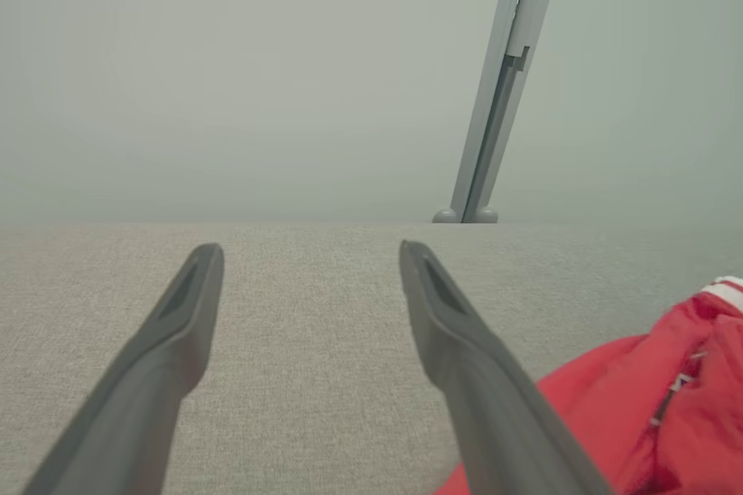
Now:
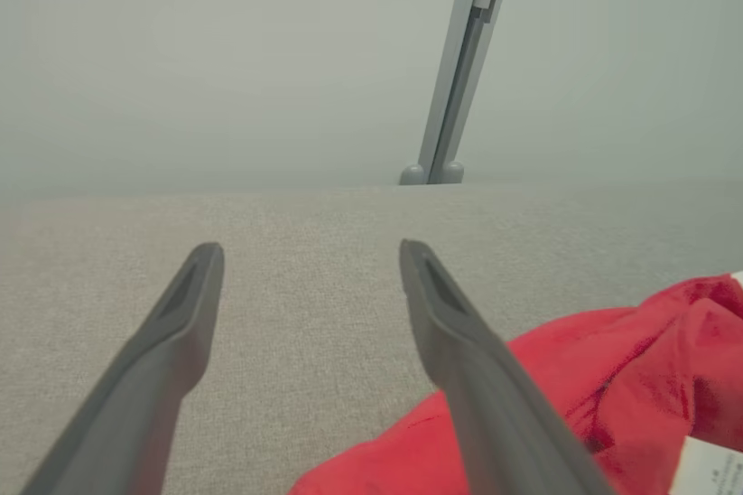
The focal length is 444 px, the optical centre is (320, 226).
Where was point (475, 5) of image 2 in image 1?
[508, 54]
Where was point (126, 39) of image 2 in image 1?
[173, 79]
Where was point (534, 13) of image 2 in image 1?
[567, 62]
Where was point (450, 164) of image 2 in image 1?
[483, 210]
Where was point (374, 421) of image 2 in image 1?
[402, 449]
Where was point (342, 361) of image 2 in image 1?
[370, 386]
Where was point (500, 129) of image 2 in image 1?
[535, 176]
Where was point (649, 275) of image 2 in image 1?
hidden
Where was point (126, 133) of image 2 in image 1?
[166, 167]
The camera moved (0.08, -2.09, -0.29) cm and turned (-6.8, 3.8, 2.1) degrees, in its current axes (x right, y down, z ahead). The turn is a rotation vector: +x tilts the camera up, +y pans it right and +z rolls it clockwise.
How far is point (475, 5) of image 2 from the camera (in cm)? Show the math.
In image 1: (508, 54)
Lens distortion: small
Corrected for the turn = (508, 54) rotated by (6.8, -3.8, -2.1) degrees = (476, -11)
Shift in y = -11 − 5 = -16 px
Pixels from centre = -11 − 226 = -237 px
Depth = (focal length × move down − pixels from centre × move ahead) / shift = (444 × (-2.09) − (-237) × (-0.29)) / (-16) = (-927.96 − 68.73) / (-16) = -996.69 / (-16) = 62.3 cm
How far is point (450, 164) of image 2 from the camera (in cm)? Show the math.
In image 1: (483, 210)
Lens distortion: small
Corrected for the turn = (483, 210) rotated by (6.8, -3.8, -2.1) degrees = (450, 152)
Shift in y = 152 − 164 = -12 px
Pixels from centre = 152 − 226 = -74 px
Depth = (focal length × move down − pixels from centre × move ahead) / shift = (444 × (-2.09) − (-74) × (-0.29)) / (-12) = (-927.96 − 21.46) / (-12) = -949.42 / (-12) = 79.1 cm
